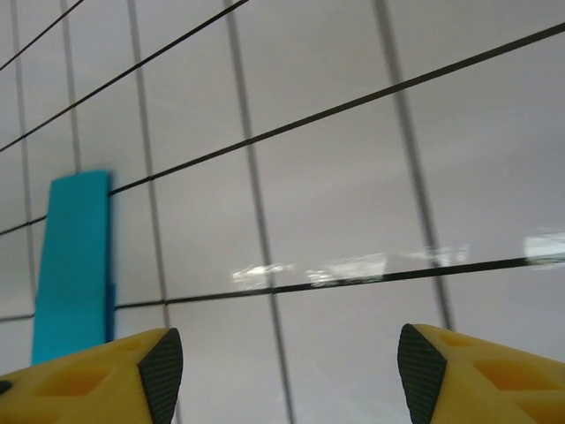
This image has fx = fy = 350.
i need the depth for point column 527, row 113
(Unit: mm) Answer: approximately 159 millimeters
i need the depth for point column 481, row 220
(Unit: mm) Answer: approximately 167 millimeters
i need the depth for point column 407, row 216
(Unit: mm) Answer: approximately 184 millimeters
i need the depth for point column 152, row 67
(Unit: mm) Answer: approximately 287 millimeters
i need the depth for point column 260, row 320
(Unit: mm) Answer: approximately 227 millimeters
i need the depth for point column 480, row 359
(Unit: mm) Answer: approximately 69 millimeters
